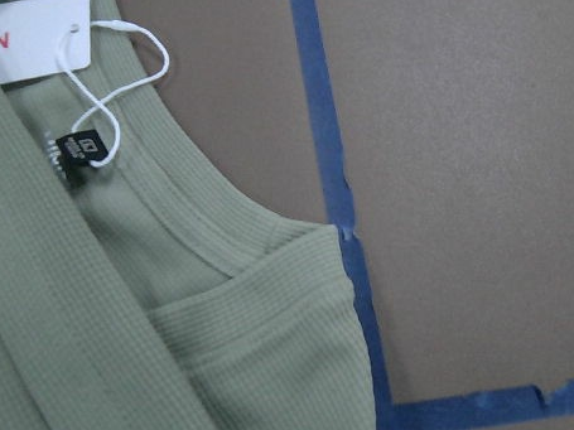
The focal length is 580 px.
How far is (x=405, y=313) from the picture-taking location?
18.3 cm

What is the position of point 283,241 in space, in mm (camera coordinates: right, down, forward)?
(-1, 9, 196)

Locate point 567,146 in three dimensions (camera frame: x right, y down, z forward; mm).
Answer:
(98, -24, 200)

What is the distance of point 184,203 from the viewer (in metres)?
0.204

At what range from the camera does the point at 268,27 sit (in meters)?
0.232

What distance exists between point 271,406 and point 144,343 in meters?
0.043

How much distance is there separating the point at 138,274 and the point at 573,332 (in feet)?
0.458

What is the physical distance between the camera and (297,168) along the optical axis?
206mm

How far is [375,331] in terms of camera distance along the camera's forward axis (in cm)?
18.2

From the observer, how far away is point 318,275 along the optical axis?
0.189m

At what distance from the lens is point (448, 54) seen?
0.219 metres

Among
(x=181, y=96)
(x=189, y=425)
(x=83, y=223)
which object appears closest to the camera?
(x=189, y=425)

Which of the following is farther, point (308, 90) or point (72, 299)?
point (308, 90)

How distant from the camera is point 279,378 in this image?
0.587 ft

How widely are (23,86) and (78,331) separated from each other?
0.102 metres

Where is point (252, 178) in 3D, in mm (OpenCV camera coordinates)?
(-12, -13, 207)

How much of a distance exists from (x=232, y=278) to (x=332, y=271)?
0.033m

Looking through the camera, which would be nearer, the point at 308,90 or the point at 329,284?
the point at 329,284

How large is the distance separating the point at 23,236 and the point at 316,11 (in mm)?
137

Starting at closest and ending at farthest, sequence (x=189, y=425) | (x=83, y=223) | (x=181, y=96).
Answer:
(x=189, y=425), (x=83, y=223), (x=181, y=96)

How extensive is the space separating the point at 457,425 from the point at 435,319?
0.031 metres

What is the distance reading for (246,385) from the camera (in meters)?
0.179
